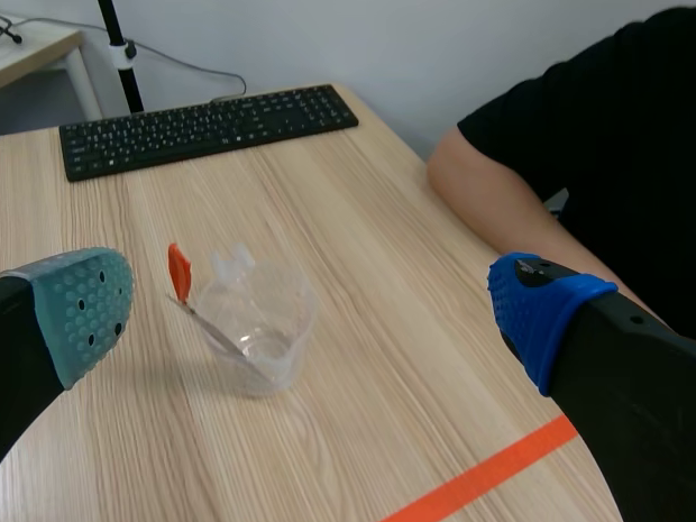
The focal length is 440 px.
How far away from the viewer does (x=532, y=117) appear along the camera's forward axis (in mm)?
486

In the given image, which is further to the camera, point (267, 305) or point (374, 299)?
point (374, 299)

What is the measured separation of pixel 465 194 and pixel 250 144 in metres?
0.308

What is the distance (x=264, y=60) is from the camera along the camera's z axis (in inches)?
31.02

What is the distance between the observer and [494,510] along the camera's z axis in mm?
332

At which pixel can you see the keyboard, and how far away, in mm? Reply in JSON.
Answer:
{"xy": [200, 126], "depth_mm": 631}

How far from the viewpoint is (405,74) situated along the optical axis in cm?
73.0

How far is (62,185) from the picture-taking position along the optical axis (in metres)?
0.551

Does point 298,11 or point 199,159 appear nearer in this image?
point 199,159

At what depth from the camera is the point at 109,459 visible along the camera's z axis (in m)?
0.340

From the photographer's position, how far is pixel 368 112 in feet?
2.356

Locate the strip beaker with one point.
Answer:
(256, 329)

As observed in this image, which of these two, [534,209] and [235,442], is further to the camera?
[534,209]

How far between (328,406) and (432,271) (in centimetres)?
19.8

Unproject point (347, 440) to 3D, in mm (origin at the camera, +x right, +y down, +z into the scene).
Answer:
(0, 148, 362)

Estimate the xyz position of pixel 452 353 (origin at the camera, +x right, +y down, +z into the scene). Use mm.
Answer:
(102, 89, 425)

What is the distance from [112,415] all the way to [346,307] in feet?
0.750

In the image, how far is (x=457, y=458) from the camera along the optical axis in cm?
35.7

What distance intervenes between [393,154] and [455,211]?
0.144 metres
